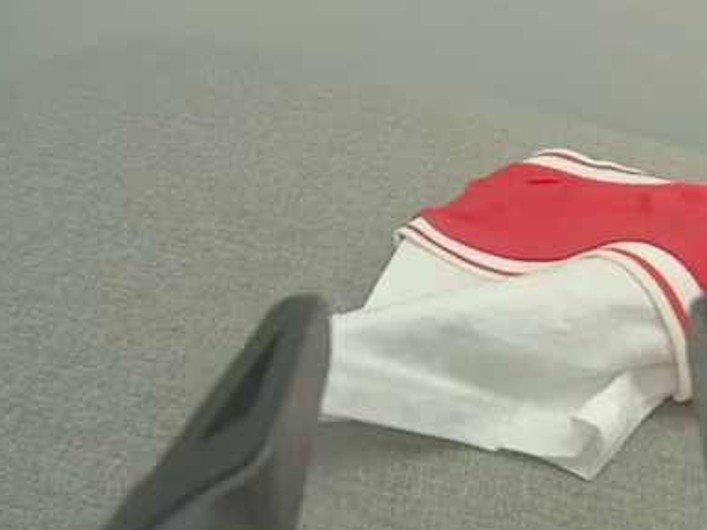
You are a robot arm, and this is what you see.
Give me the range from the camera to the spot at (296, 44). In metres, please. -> Around 0.856 m.
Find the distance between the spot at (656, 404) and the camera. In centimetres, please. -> Around 28.8 cm.
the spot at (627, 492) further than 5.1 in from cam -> Yep.
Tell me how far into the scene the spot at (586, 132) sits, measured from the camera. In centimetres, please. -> Around 50.2 cm.
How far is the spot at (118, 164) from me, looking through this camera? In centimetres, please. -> Around 40.0 cm.
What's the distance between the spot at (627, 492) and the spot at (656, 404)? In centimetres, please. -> Around 3.8 cm.
